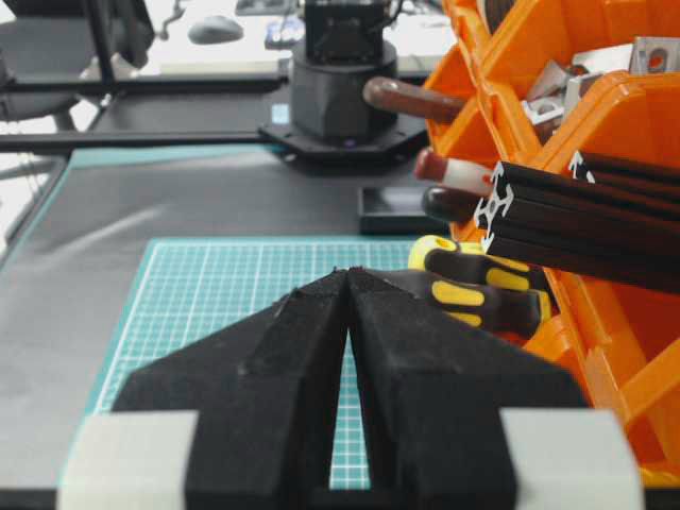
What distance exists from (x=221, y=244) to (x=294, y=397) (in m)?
0.506

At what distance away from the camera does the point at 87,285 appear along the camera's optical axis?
1.805 ft

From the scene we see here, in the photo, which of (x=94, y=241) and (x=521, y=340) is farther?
(x=94, y=241)

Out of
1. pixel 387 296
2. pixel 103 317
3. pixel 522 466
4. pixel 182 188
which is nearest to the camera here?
pixel 522 466

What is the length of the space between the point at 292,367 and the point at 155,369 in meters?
0.018

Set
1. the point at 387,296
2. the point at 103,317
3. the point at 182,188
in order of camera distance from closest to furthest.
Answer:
the point at 387,296
the point at 103,317
the point at 182,188

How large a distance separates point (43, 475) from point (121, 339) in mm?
112

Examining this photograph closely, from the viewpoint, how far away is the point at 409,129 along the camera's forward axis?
70.0 centimetres

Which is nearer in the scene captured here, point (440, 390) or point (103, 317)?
point (440, 390)

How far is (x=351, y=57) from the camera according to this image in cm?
63.8

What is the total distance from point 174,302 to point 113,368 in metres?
0.078

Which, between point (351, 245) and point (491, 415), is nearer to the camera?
point (491, 415)

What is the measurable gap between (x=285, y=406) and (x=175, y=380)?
0.045ft

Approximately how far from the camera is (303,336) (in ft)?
0.341

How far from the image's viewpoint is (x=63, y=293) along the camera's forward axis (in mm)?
543

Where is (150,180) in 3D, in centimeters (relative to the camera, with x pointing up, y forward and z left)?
(8.3, 66.9, 18.0)

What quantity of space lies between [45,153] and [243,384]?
0.712 meters

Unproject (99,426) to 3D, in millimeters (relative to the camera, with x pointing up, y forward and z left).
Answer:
(-17, 72, 25)

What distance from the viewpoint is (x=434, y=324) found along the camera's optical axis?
0.107 metres

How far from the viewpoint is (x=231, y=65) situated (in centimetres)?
86.9

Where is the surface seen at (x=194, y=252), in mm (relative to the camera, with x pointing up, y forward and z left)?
(11, 574, 117)

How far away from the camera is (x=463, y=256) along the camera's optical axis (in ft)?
1.062

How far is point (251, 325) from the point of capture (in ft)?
0.357
